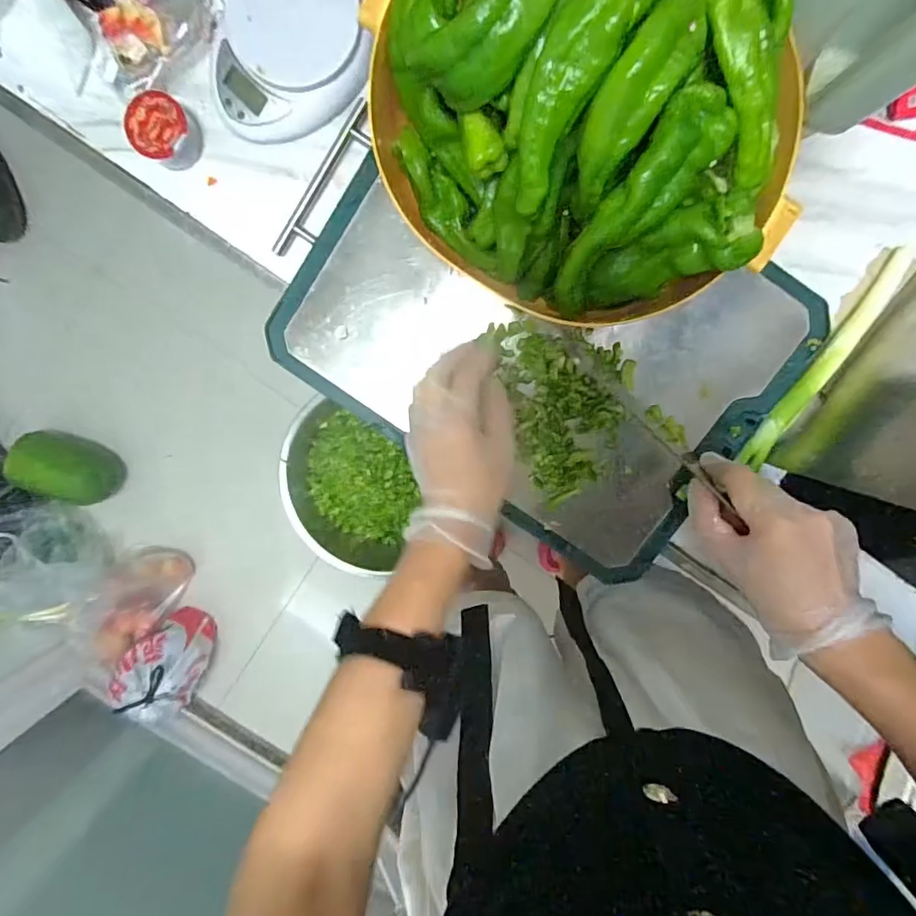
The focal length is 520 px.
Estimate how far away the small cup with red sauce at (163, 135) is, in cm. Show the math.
Edge pixels: (123, 129), (201, 129)
Real size ~ 6.8 cm
Size in pixels = 201 - 123 = 78 px
Depth = focal length * real size / size in pixels = 520 * 6.8 / 78 = 45.3 cm
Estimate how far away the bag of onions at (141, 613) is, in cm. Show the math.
Edge pixels: (189, 556), (94, 660)
Real size ~ 34.9 cm
Size in pixels = sqrt((189 - 94)**2 + (660 - 556)**2) = 141 px
Depth = focal length * real size / size in pixels = 520 * 34.9 / 141 = 128.7 cm
